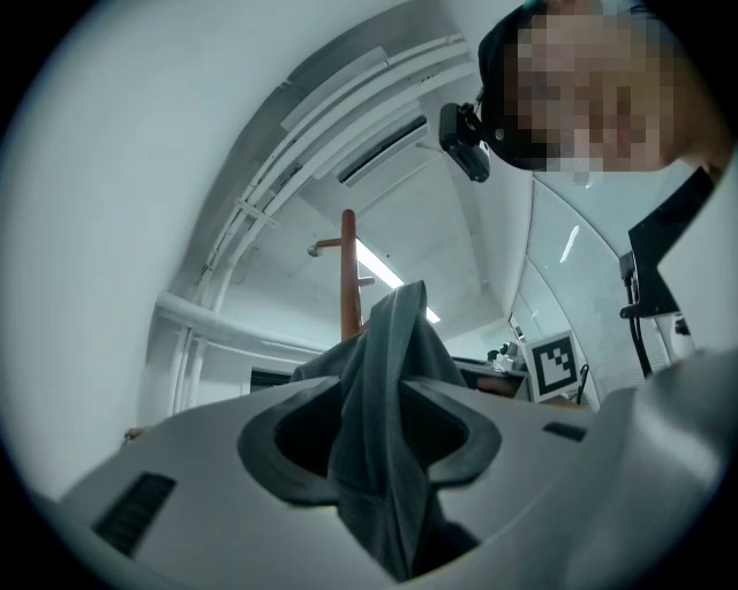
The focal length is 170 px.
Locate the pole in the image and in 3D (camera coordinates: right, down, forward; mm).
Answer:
[348,275], at (-34, -34, 302)

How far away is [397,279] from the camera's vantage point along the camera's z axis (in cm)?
232.8

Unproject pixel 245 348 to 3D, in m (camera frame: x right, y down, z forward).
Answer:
(-1.294, 0.562, 1.566)

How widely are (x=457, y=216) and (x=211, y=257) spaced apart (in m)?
3.013

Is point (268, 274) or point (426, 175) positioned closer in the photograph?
point (426, 175)

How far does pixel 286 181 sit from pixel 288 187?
13.3 centimetres

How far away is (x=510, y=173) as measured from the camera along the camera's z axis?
120.6 cm

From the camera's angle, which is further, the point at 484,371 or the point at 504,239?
the point at 504,239

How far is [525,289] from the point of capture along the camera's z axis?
6.825 feet

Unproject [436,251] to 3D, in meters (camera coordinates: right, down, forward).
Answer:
(1.141, -0.729, 2.749)

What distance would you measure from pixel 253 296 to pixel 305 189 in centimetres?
133.1

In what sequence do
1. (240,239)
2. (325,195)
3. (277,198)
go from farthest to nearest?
(325,195), (240,239), (277,198)

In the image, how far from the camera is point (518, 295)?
7.931ft

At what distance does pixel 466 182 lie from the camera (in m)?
1.857

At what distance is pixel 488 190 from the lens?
1.753 metres

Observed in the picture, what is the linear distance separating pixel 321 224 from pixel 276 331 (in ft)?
4.569

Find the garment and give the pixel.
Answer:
(386, 380)

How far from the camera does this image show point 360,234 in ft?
7.182

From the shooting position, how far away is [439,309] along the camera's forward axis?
14.719 ft
